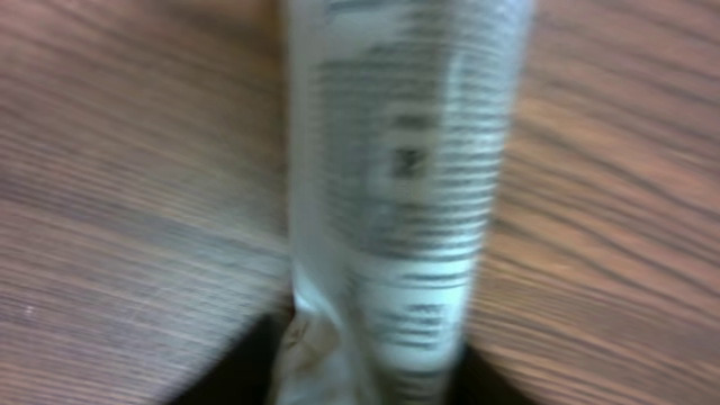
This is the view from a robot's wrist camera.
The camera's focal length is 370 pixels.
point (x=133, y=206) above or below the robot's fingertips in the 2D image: above
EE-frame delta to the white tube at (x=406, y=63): 1.2cm right, then 6.5cm up, then 2.5cm forward
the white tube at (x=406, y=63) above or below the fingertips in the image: above
